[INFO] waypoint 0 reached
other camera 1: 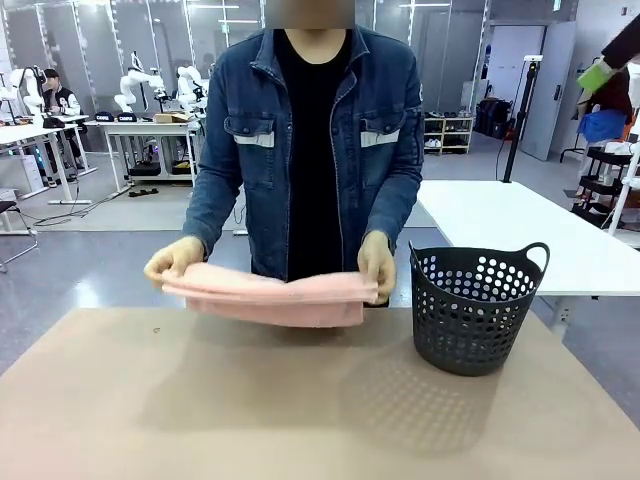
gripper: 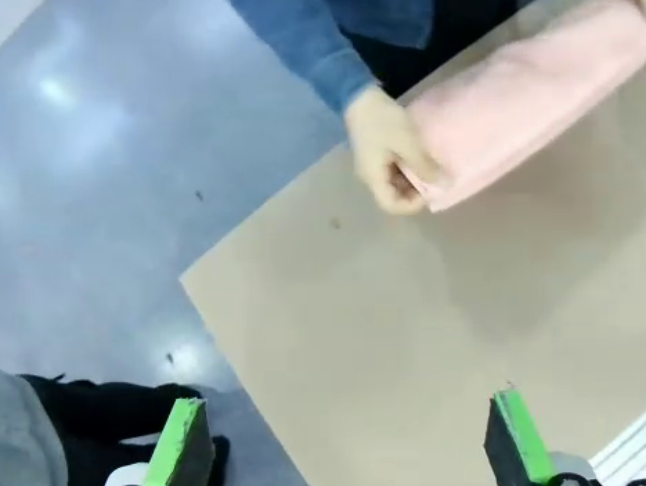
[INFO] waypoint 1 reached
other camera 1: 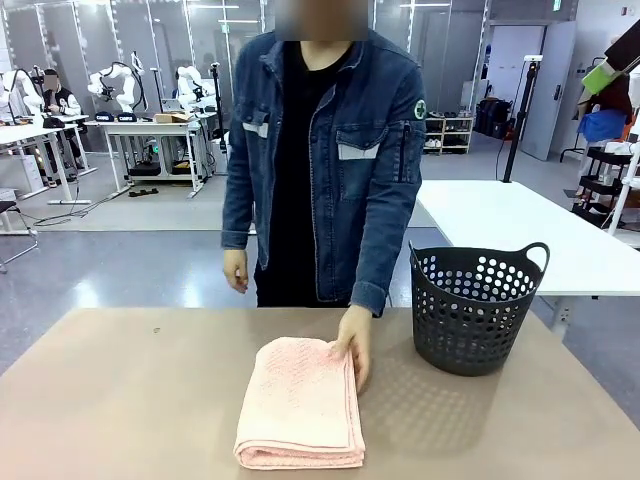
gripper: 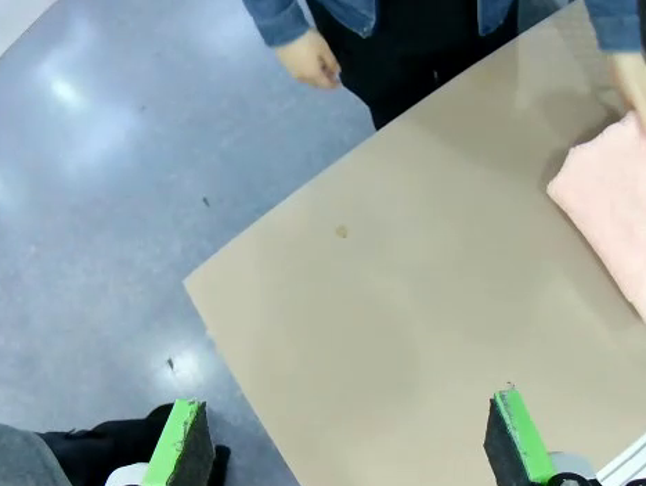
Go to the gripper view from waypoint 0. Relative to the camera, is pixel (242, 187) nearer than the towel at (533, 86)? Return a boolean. false
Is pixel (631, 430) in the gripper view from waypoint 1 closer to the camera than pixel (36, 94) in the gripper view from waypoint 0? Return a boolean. true
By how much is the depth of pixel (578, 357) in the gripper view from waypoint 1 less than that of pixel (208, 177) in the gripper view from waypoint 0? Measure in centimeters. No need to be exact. 126 centimetres
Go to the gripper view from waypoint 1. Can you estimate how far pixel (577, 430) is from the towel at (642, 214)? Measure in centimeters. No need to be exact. 30 centimetres
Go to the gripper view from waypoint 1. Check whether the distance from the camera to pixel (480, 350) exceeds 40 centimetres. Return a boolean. true
